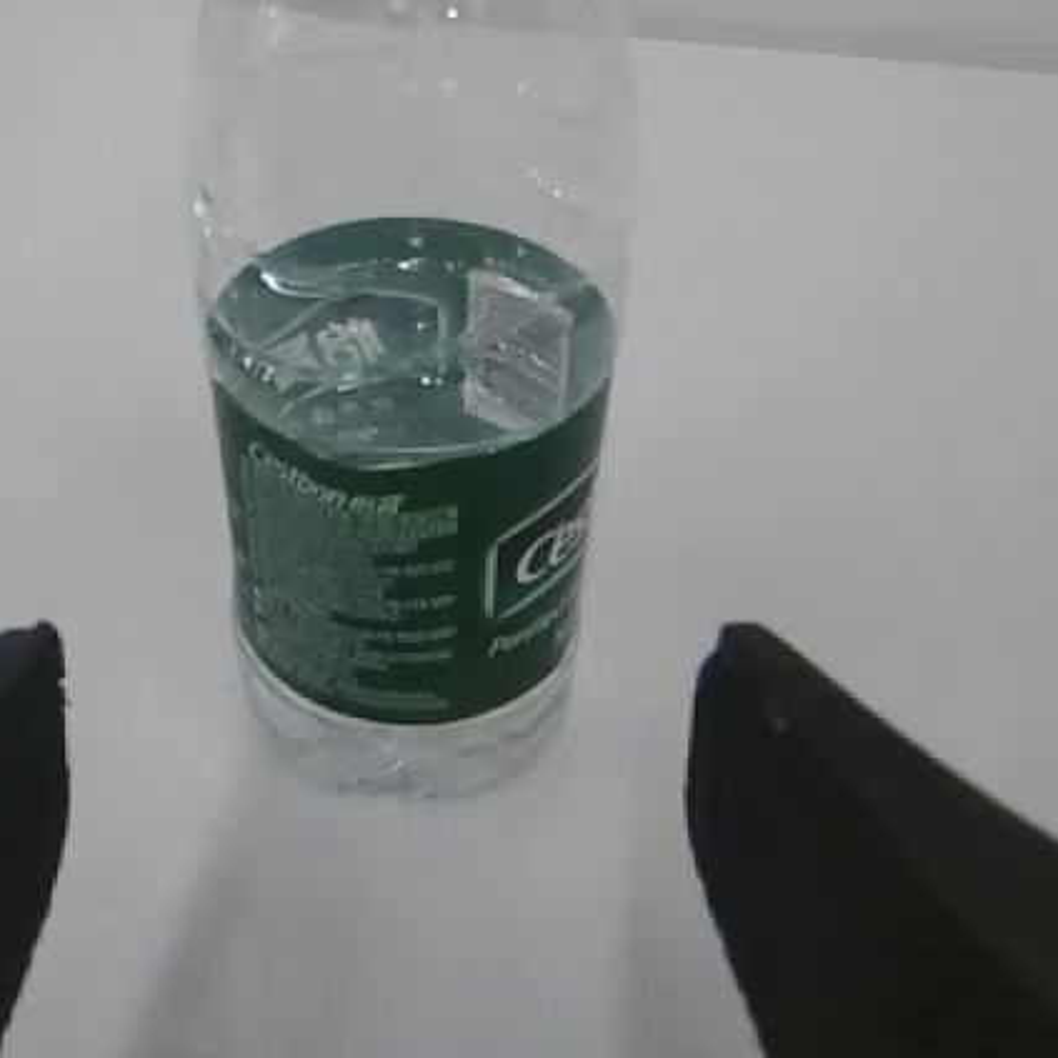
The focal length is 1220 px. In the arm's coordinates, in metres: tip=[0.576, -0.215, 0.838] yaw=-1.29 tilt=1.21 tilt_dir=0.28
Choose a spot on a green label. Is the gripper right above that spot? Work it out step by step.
Green label: pixel (408, 596)
Where the gripper would land: (358, 996)
Gap right in the picture ≈ 0.006 m
Gap up in the picture ≈ 0.032 m
Picture right, in the arm's axes = (cos(yaw), sin(yaw)) = (cos(-1.29), sin(-1.29)) = (0.277, -0.961)
Picture up, in the arm's axes = (-sin(yaw), cos(yaw)) = (0.961, 0.277)
Move = gap right × picture right + gap up × picture up = 0.006 × (0.277, -0.961) + 0.032 × (0.961, 0.277) = (0.032, 0.003) m
New position = tip + move = (0.576, -0.215) + (0.032, 0.003) = (0.608, -0.212) m
Distance to move = √(0.032² + 0.003²) = 0.032 m
Lined up (within 0.02 m)? 0.032 ≥ 0.02, so no
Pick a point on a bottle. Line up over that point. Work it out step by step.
Bottle: pixel (413, 113)
Where the gripper would land: (358, 996)
Gap right in the picture ≈ 0.019 m
Gap up in the picture ≈ 0.278 m
Picture right, in the arm's axes = (cos(yaw), sin(yaw)) = (cos(-1.29), sin(-1.29)) = (0.277, -0.961)
Picture up, in the arm's axes = (-sin(yaw), cos(yaw)) = (0.961, 0.277)
Move = gap right × picture right + gap up × picture up = 0.019 × (0.277, -0.961) + 0.278 × (0.961, 0.277) = (0.272, 0.059) m
New position = tip + move = (0.576, -0.215) + (0.272, 0.059) = (0.848, -0.156) m
Distance to move = √(0.272² + 0.059²) = 0.278 m
Already lined up (within 0.02 m)? 0.278 ≥ 0.02, so no
